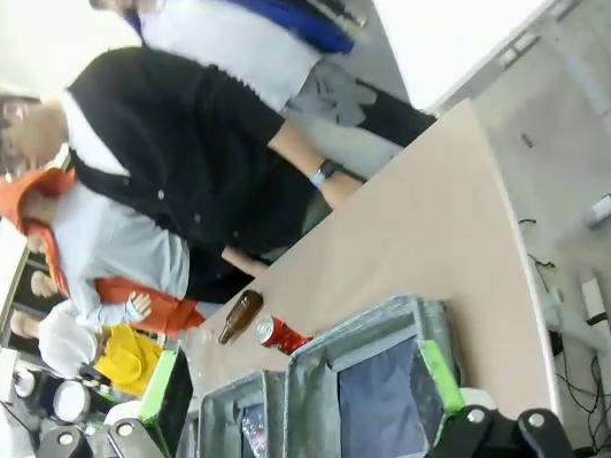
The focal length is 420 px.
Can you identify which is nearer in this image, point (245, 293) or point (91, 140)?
point (91, 140)

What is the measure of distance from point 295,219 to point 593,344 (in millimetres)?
871

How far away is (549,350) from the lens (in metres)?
0.38

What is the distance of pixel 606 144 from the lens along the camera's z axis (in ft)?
3.75

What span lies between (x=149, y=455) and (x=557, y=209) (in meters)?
1.49

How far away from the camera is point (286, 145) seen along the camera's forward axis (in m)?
0.88

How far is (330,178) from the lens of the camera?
90.0 cm

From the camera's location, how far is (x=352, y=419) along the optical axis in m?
0.59

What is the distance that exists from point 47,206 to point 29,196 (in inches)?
3.94

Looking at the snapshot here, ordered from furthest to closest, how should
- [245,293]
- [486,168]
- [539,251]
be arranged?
[539,251] > [245,293] > [486,168]

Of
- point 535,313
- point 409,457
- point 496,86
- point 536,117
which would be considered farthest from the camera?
point 496,86

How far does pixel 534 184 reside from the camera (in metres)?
1.38

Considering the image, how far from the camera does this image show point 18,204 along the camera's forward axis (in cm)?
114.0

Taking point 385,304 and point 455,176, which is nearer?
point 385,304

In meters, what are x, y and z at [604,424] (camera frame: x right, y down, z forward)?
(0.819, 0.514, 0.828)

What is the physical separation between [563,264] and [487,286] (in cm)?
92.7

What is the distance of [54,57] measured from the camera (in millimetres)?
2863

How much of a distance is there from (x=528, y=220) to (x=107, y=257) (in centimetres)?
150.5

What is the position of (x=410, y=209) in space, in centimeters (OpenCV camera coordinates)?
(17.0, -3.2, 66.1)

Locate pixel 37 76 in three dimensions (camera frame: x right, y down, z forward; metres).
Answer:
(-2.311, -1.361, 2.925)

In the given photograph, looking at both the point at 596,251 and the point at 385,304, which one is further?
the point at 596,251

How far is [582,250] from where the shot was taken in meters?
1.13

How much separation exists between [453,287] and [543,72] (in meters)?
1.44
